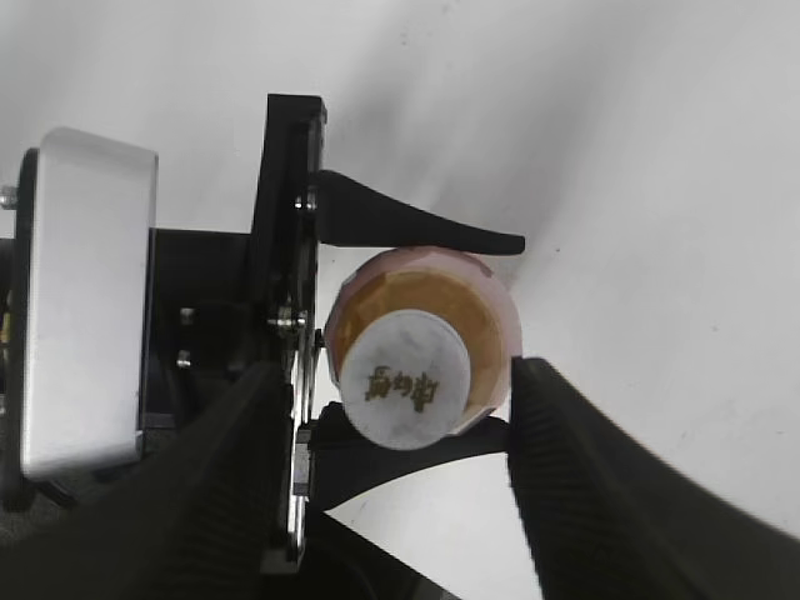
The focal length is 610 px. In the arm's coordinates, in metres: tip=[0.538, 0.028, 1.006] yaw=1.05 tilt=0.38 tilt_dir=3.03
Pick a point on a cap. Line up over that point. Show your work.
Cap: at (406, 385)
Where the gripper would land: (404, 390)
Offset right in the picture ≈ 0.000 m
Offset up in the picture ≈ 0.001 m
Picture right, in the arm's axes = (cos(yaw), sin(yaw)) = (cos(1.05), sin(1.05)) = (0.498, 0.867)
Picture up, in the arm's axes = (-sin(yaw), cos(yaw)) = (-0.867, 0.498)
Move = offset right * picture right + offset up * picture up = 0.000 * (0.498, 0.867) + 0.001 * (-0.867, 0.498) = (-0.001, 0.000) m
New position = tip + move = (0.538, 0.028) + (-0.001, 0.000) = (0.537, 0.028) m
Distance to move = sqrt((-0.001)^2 + 0.000^2) = 0.001 m
Lined up before the move (within 0.02 m)? 0.001 < 0.02, so yes
